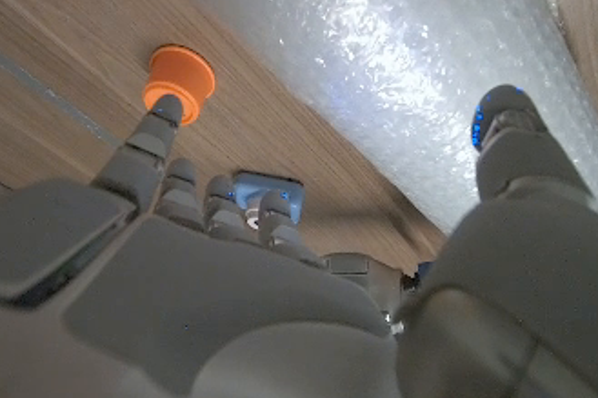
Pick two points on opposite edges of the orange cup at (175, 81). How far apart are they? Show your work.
Real size ≈ 5.2 cm
Opposite edges: (149, 69), (208, 97)
Apparent size = √((208 - 149)² + (97 - 69)²) = 65 px
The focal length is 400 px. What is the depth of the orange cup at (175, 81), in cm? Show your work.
Distance = focal length · real size / apparent size = 400 · 5.2 / 65 = 32.0 cm
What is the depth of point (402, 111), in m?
0.18
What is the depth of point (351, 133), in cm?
20.9
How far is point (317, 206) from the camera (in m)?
0.50
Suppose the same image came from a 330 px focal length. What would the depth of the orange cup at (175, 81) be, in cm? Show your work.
Distance = focal length · real size / apparent size = 330 · 5.2 / 65 = 26.4 cm
